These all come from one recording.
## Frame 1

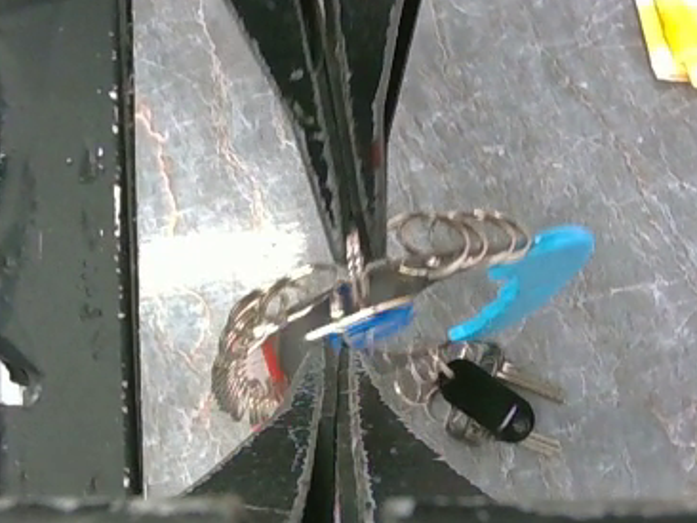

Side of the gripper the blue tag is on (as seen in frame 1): right
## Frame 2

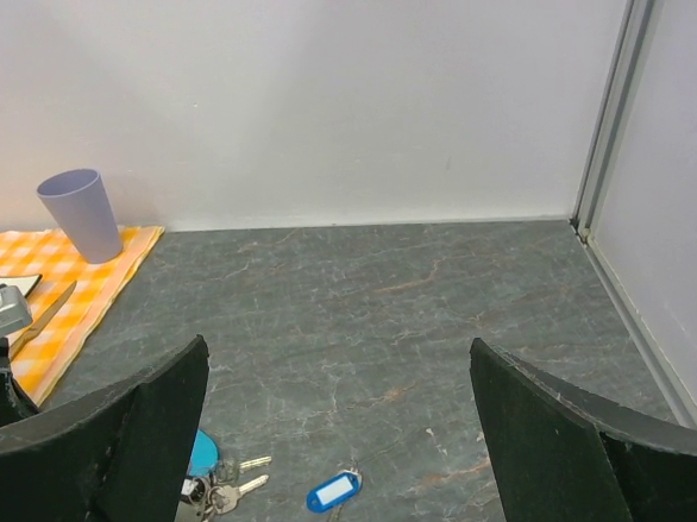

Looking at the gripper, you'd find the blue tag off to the left in this shot.
